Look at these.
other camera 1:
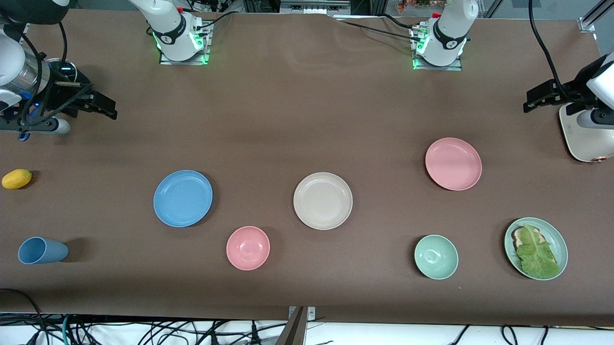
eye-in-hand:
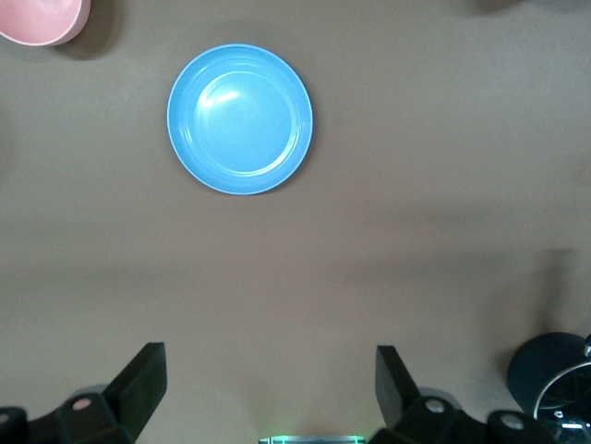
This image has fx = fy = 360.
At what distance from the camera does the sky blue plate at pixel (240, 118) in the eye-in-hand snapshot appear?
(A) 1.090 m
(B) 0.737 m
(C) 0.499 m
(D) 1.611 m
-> (C) 0.499 m
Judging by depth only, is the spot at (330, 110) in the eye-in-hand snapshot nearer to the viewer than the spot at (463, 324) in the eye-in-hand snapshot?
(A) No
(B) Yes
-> (B) Yes
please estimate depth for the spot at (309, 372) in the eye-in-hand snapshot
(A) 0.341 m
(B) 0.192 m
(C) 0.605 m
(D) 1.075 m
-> (C) 0.605 m
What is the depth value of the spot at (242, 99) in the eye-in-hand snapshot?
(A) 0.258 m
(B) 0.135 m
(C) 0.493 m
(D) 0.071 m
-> (C) 0.493 m
